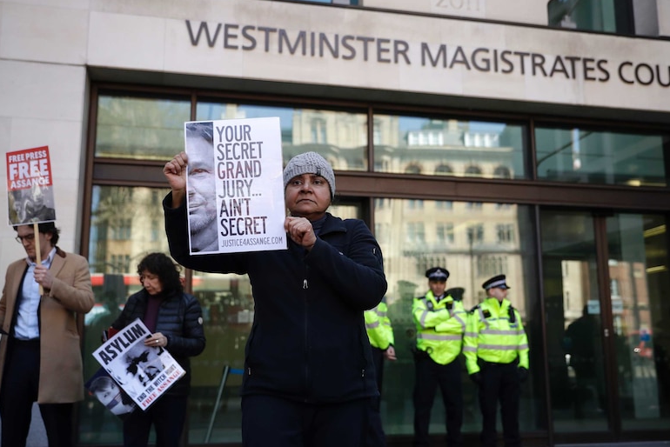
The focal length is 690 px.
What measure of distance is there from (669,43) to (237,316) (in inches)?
275

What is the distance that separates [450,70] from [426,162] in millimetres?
1220

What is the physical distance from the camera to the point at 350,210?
29.7 feet

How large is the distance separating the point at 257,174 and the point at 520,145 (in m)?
7.29

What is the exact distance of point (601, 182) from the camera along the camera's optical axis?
9.78m

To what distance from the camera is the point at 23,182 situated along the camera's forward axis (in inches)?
210

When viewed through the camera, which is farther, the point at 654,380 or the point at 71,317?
the point at 654,380

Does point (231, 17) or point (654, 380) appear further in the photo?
point (654, 380)

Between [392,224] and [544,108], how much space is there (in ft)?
8.65

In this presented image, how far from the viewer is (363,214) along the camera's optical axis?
353 inches

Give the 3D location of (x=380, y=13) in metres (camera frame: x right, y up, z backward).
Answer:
(0.57, 2.64, -8.75)

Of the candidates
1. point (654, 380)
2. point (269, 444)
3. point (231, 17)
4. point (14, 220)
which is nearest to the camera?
point (269, 444)

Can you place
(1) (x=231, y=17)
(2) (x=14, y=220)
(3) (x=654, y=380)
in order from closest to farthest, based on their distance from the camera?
1. (2) (x=14, y=220)
2. (1) (x=231, y=17)
3. (3) (x=654, y=380)

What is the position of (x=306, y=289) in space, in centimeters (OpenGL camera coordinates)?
(-12, -27, -285)

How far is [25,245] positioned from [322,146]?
423cm

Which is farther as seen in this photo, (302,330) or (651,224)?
(651,224)

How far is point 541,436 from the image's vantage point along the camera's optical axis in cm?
894

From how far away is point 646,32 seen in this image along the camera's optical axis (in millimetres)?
10087

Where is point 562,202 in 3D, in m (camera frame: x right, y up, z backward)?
(3.10, 0.29, -9.46)

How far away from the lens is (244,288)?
8525 mm

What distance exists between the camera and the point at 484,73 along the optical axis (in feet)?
29.4

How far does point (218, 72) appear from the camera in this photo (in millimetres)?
8134

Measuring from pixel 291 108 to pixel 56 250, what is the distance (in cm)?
402
